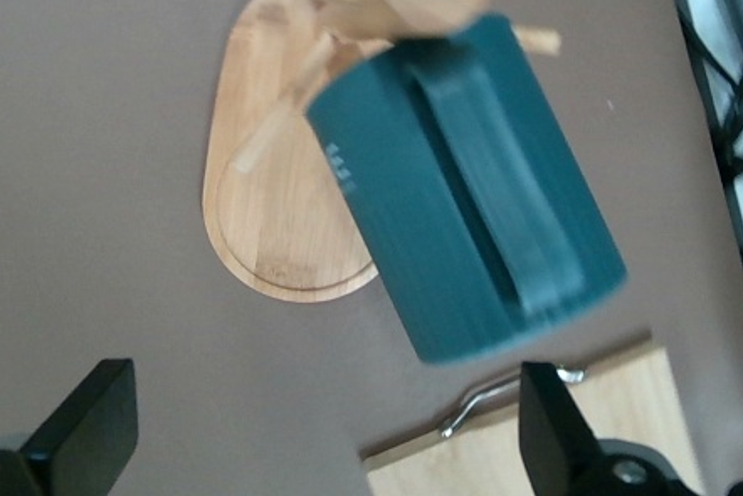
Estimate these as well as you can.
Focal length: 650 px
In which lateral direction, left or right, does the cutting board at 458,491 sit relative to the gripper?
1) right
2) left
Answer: 1) right
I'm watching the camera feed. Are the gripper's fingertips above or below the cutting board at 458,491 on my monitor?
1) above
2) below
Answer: 1) above
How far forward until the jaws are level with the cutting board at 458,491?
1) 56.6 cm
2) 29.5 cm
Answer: 2) 29.5 cm
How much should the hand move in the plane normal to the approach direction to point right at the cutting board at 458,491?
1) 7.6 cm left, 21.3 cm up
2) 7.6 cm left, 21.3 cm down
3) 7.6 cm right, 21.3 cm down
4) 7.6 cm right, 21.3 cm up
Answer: 3) 7.6 cm right, 21.3 cm down
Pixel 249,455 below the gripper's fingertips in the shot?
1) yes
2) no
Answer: 1) yes
